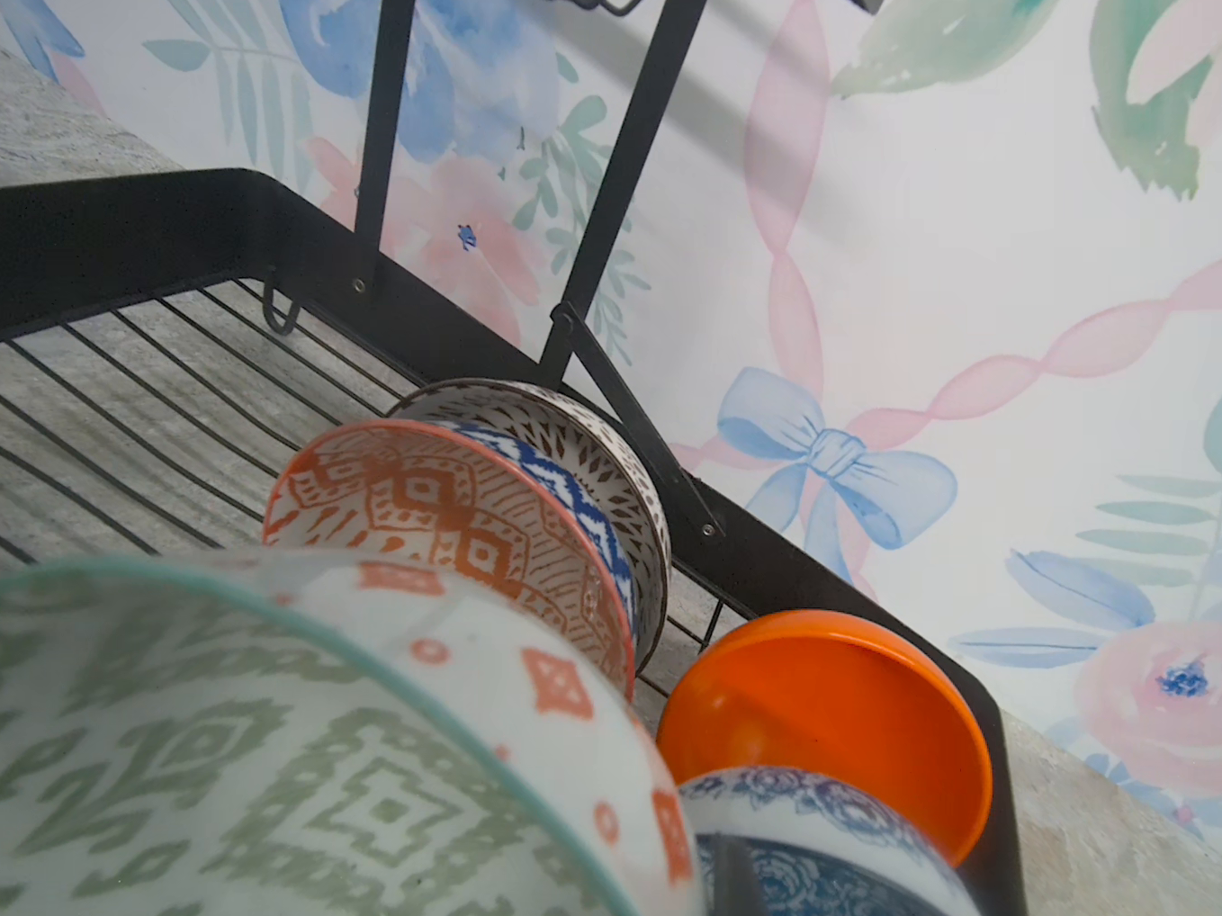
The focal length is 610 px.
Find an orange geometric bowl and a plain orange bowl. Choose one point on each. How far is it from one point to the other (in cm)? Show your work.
Orange geometric bowl: pixel (398, 489), depth ≈ 20.2 cm
Plain orange bowl: pixel (812, 691), depth ≈ 22.0 cm
Offset across the image ≈ 15.6 cm
Depth offset = 22.0 - 20.2 = 1.8 cm
Straight-line distance = √(offset across the image² + depth offset²) = √(15.6² + 1.8²) = 15.7 cm
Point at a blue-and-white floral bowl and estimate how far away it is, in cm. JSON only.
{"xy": [800, 807], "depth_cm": 14.4}
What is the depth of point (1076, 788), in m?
0.393
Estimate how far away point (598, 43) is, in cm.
28.5
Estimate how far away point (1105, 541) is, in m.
0.341
